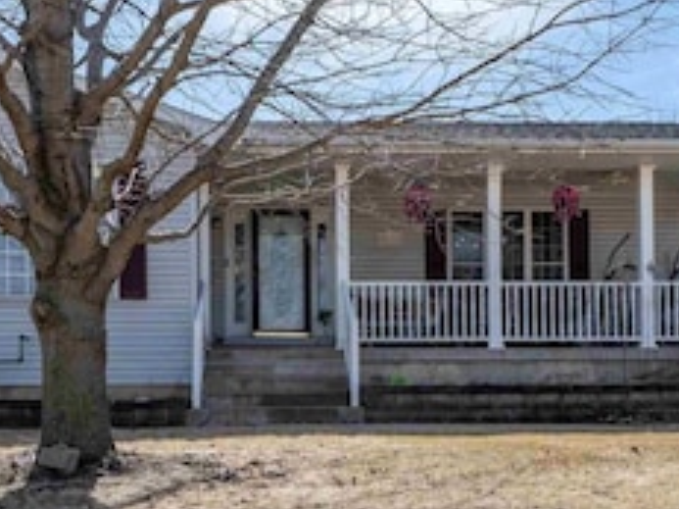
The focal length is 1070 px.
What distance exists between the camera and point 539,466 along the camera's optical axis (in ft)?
21.0

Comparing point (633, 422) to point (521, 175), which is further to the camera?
point (521, 175)

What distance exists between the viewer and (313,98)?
21.4 ft

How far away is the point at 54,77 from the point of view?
21.1 feet

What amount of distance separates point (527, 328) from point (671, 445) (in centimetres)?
555

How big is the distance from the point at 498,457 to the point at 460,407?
4.24 m

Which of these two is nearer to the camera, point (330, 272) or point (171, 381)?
point (171, 381)

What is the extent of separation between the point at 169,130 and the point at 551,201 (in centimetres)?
793

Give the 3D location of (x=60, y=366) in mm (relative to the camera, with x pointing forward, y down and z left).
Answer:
(6410, 682, 1698)

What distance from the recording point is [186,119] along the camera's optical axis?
1046 cm

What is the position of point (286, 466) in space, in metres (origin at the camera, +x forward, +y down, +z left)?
(6.61, 1.33, 0.33)

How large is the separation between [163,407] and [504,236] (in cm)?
595

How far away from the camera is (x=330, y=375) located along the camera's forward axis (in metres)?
12.0

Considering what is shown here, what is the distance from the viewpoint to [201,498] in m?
5.60

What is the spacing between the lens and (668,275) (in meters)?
14.8

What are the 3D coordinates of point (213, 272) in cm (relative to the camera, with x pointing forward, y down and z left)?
(1447, 26, 171)

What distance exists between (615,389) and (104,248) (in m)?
6.83

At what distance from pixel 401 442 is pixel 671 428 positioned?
3.30 metres

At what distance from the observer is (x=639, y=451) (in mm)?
7114

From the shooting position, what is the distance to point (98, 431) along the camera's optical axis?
6518mm

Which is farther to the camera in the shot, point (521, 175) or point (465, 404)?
point (521, 175)
